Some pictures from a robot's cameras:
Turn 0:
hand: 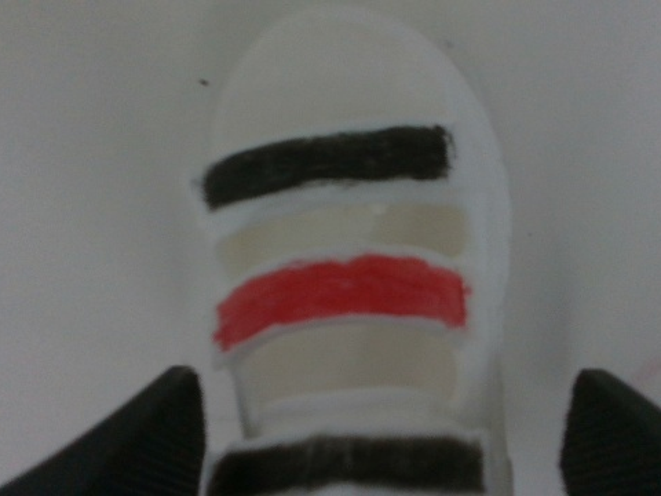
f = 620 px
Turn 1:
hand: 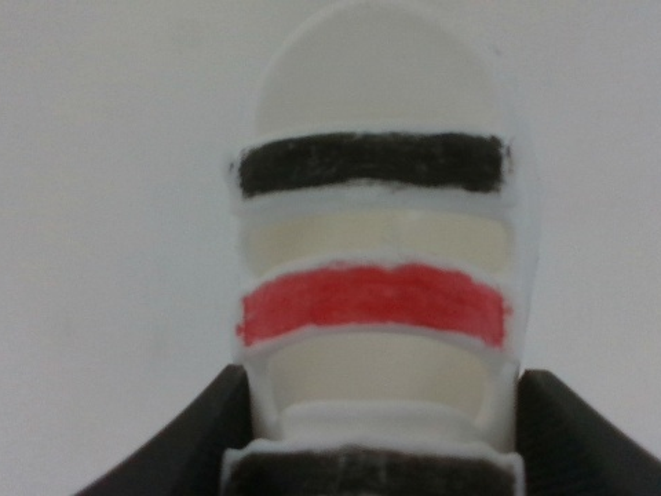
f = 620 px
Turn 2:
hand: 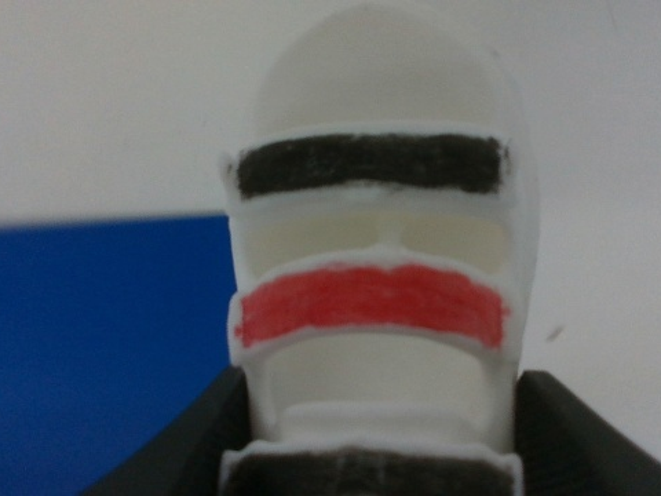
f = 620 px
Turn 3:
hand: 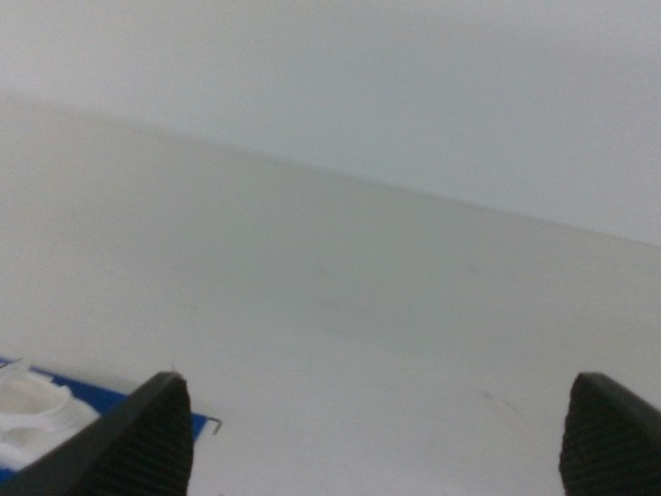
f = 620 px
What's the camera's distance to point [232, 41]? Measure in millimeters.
583 millimetres
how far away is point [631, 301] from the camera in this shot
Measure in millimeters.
497 millimetres
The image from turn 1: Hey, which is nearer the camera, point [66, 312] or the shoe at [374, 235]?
The shoe at [374, 235]
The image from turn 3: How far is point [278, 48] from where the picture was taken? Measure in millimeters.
575 millimetres
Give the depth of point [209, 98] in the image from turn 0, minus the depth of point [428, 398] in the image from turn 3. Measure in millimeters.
-277 millimetres
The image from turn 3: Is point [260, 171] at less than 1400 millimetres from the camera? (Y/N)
Y
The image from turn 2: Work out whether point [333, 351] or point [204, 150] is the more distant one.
Point [204, 150]
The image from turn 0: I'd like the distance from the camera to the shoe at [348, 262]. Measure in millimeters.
90 millimetres
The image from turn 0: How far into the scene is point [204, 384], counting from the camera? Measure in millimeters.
145 millimetres
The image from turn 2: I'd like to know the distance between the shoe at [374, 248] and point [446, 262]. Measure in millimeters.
11 millimetres
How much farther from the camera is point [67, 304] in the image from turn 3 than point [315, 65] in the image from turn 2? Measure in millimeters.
377 millimetres
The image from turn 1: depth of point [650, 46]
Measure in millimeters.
206 millimetres
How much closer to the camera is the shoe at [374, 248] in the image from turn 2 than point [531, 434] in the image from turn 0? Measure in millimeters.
42 millimetres
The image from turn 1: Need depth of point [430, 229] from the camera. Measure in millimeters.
90 millimetres
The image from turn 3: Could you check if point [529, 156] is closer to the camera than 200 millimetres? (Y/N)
N
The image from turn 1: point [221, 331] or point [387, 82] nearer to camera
Point [387, 82]
